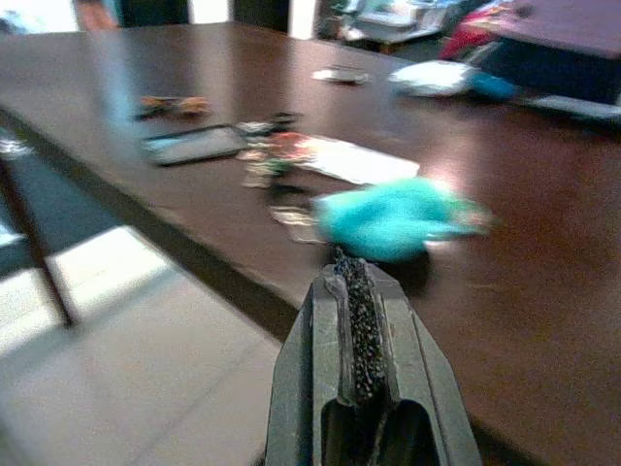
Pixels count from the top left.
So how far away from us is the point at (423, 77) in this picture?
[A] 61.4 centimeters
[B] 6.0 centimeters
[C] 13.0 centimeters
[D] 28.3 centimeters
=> [A] 61.4 centimeters
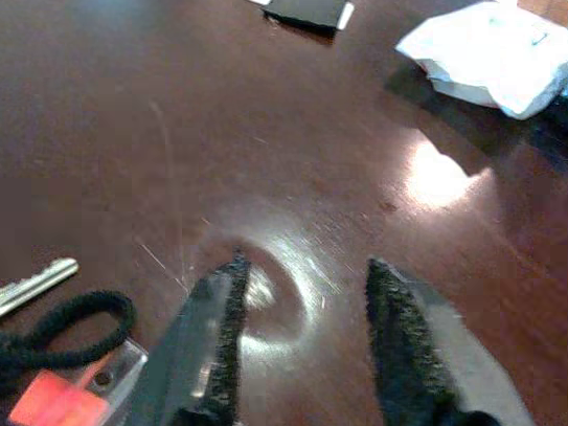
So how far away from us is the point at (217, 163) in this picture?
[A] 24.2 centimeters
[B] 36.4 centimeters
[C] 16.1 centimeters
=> [A] 24.2 centimeters
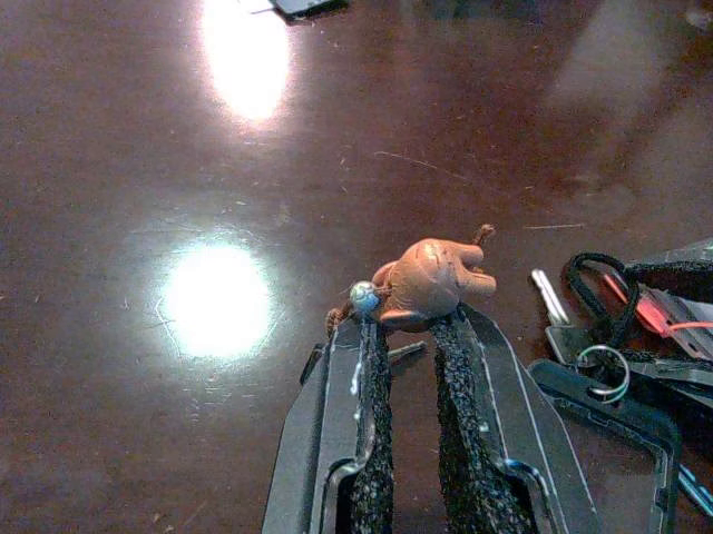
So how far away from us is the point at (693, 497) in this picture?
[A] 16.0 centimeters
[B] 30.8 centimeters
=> [A] 16.0 centimeters
